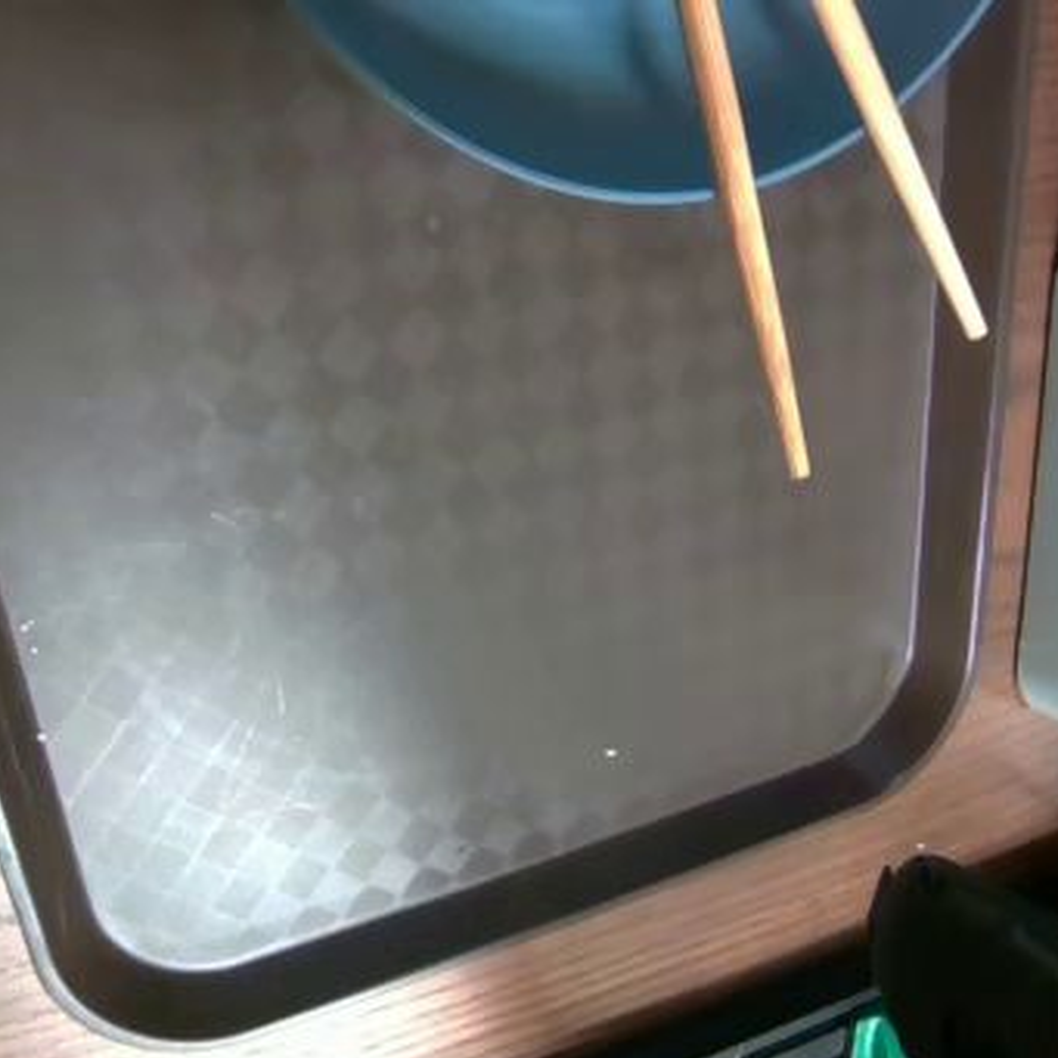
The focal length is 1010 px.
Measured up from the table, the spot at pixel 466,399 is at 0.0 inches.
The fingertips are 6.3 inches off the table.
